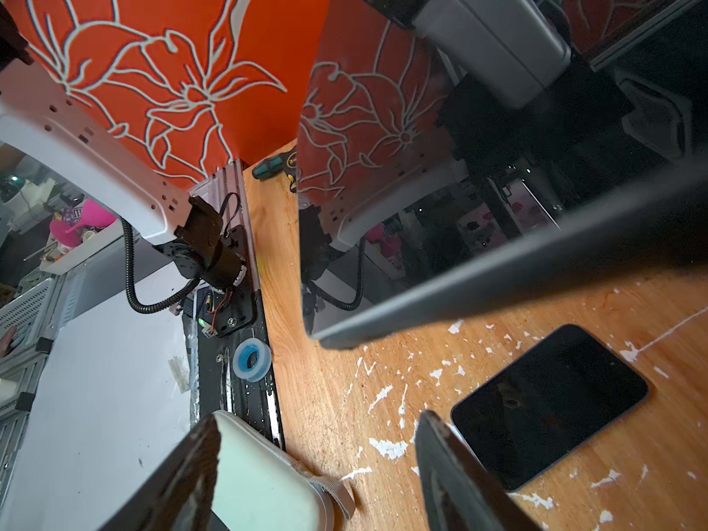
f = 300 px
<question>Give me the depth of the spot at pixel (563, 335). In cm, please.</question>
<answer>31.1 cm</answer>
<question>I'd like to know which is nearer the camera: the spot at pixel (455, 455) or the spot at pixel (413, 348).</question>
<answer>the spot at pixel (455, 455)</answer>
<question>Work out how much farther the spot at pixel (348, 384) lies from the camera than the spot at pixel (182, 477) does. In cm, please.</question>
<answer>28.7 cm</answer>
<question>does the spot at pixel (63, 494) sit further than 30 cm away from the lens</question>
<answer>yes</answer>
